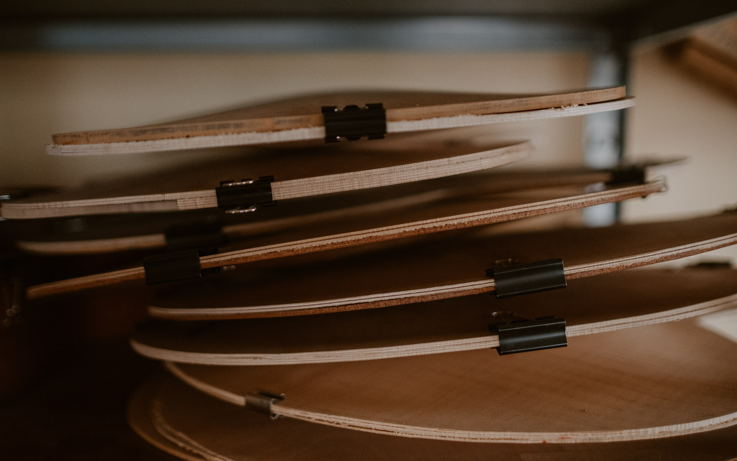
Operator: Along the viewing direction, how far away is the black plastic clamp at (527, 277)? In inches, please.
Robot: roughly 12.9 inches
